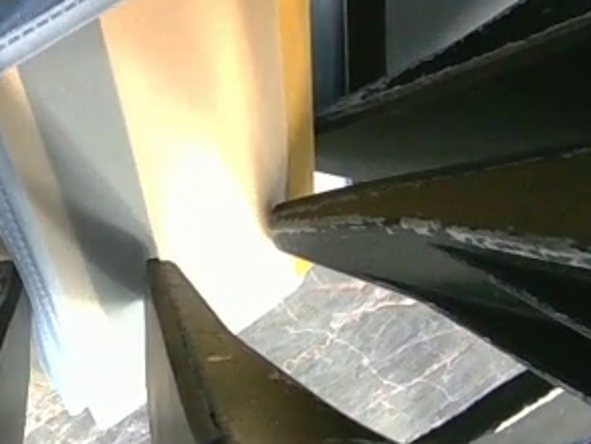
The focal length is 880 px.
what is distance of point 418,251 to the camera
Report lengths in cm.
Somewhere near 14.3 cm.

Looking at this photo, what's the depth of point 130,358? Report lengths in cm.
Point 130,358 sits about 17.3 cm away.

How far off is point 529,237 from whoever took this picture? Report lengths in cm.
About 11.6 cm.

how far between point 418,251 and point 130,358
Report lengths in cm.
6.4 cm or so.

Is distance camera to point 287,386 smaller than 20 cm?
Yes

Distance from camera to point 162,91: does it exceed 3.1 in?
Yes

